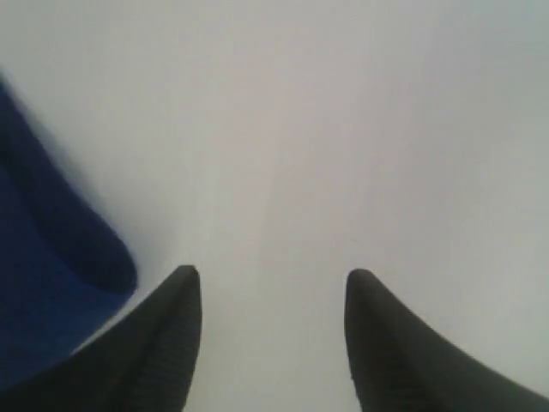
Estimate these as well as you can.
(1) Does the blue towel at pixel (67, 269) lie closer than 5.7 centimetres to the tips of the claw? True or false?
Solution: false
